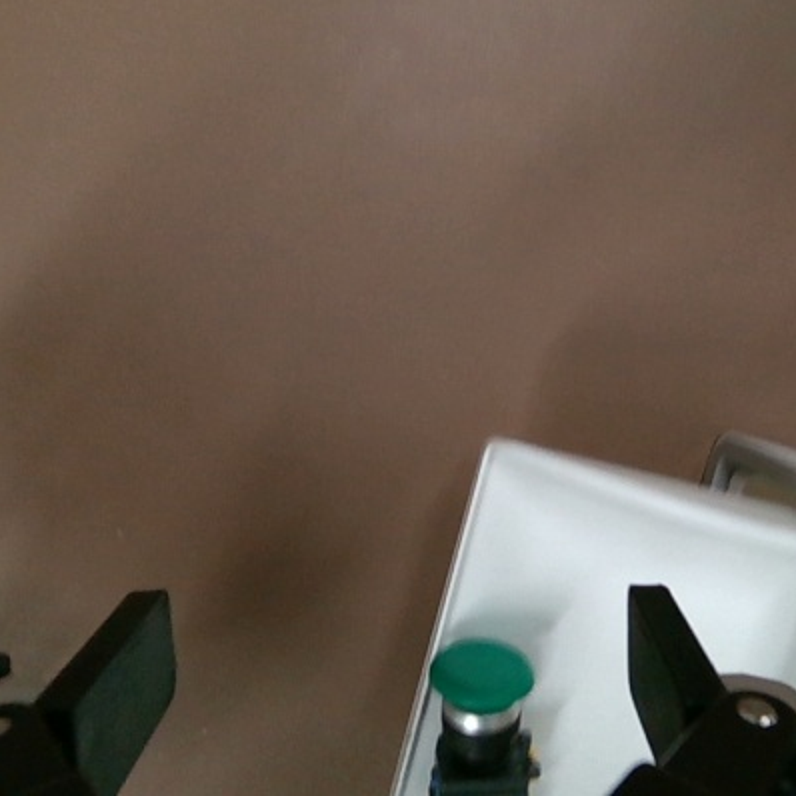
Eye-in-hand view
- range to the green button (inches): 11.0
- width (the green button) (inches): 1.5
